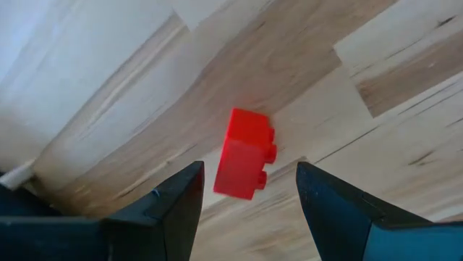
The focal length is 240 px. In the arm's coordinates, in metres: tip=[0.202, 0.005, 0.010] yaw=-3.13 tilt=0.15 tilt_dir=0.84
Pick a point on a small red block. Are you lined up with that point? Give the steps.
Small red block: at (244, 154)
Where the gripper would land: (254, 173)
Error right in the image ≈ -0.004 m
Error up in the image ≈ 0.012 m
Image right, in the arm's axes = (cos(yaw), sin(yaw)) = (cos(-3.13), sin(-3.13)) = (-1.000, -0.012)
Image up, in the arm's axes = (-sin(yaw), cos(yaw)) = (0.012, -1.000)
Move = error right × image right + error up × image up = -0.004 × (-1.000, -0.012) + 0.012 × (0.012, -1.000) = (0.004, -0.012) m
Target = tip + move = (0.202, 0.005) + (0.004, -0.012) = (0.206, -0.007) m
Length of the move = √(0.004² + (-0.012)²) = 0.013 m
Lined up (within 0.02 m)? 0.013 < 0.02, so yes
